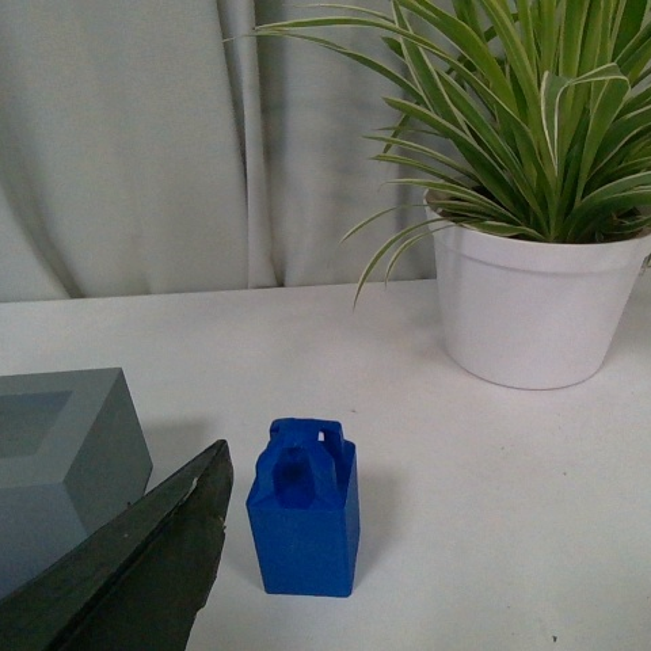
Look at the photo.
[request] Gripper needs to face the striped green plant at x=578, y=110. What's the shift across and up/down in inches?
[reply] right 3.8 inches; up 0.9 inches
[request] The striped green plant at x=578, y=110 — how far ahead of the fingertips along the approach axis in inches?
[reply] 10.6 inches
